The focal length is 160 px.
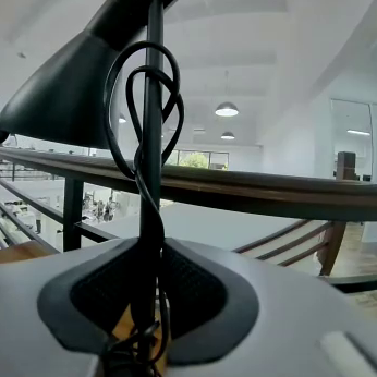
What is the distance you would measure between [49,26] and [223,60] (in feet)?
12.655

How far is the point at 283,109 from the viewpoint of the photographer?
2.968m

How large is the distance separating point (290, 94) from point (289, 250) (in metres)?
2.584

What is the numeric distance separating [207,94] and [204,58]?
1.400m

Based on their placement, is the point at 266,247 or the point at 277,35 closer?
the point at 266,247

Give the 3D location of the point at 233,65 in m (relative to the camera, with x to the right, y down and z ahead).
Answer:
(1.177, -2.766, 3.200)

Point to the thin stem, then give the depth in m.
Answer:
(154,156), 0.112 m

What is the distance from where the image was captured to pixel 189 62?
3239mm

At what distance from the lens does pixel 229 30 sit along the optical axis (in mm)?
2289

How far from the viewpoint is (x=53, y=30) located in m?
1.648

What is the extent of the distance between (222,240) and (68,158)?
1.676 metres

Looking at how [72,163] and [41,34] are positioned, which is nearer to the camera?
[72,163]

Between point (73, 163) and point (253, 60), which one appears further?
point (253, 60)

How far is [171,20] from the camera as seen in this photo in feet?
6.734

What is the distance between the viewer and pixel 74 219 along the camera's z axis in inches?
19.24

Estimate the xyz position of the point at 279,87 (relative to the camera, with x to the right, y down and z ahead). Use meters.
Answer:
(2.015, -2.001, 2.986)

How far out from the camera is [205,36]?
246.3 cm

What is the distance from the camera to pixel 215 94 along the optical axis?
4.450m
